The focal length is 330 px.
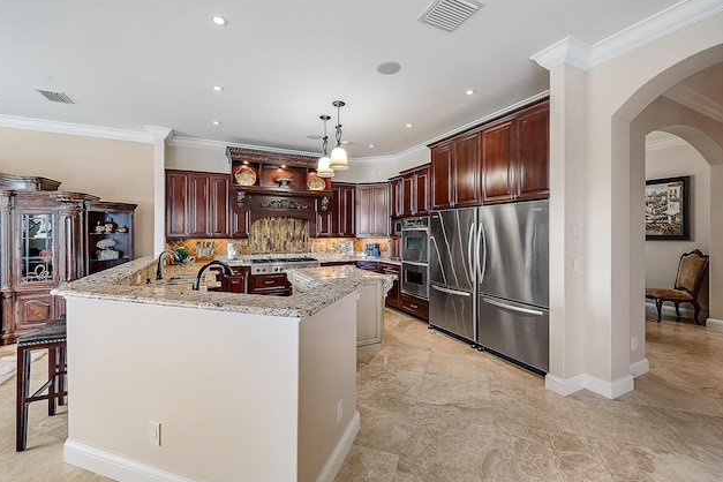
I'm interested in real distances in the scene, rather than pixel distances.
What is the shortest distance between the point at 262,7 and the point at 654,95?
311 cm

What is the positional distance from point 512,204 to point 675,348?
9.04ft

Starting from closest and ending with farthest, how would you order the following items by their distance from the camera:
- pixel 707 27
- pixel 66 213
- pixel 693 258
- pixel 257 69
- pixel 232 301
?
pixel 232 301
pixel 707 27
pixel 257 69
pixel 66 213
pixel 693 258

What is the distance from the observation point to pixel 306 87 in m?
3.54

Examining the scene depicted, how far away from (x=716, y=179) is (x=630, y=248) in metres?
2.86

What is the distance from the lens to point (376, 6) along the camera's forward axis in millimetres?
2276

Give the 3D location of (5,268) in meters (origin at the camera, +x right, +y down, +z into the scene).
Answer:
(-4.31, 0.33, 4.06)

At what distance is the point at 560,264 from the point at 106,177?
19.6ft

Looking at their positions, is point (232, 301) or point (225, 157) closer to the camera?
point (232, 301)

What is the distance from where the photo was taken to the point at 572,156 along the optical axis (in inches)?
112

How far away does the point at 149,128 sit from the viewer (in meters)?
4.79

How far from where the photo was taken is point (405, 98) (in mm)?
3857

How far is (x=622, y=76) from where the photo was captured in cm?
267

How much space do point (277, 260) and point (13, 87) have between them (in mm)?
3678

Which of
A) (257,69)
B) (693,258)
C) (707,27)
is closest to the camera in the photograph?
(707,27)

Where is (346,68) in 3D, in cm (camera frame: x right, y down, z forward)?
(-14, -163, 314)

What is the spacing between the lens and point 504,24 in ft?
8.13

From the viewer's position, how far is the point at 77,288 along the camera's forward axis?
1894 millimetres

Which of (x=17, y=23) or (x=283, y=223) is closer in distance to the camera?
(x=17, y=23)

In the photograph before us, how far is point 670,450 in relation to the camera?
2118 millimetres

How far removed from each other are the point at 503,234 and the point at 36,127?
6.19 meters

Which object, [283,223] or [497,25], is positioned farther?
[283,223]

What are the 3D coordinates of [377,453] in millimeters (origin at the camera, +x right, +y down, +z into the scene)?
(101, 1323, 2085)
